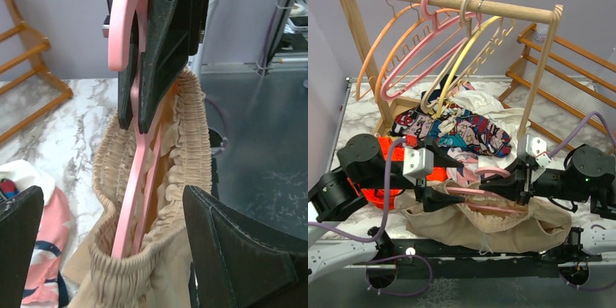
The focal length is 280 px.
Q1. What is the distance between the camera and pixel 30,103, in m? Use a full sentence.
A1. In this image, the depth of pixel 30,103 is roughly 0.76 m.

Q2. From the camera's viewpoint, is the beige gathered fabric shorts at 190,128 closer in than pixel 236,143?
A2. Yep.

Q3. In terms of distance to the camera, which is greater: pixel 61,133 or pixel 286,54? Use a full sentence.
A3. Given pixel 61,133 and pixel 286,54, the farther one from the lens is pixel 286,54.

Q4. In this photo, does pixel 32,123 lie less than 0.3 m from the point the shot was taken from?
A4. Nope.

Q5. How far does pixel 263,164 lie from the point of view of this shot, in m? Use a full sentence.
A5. The distance between the camera and pixel 263,164 comes out to 0.64 m.

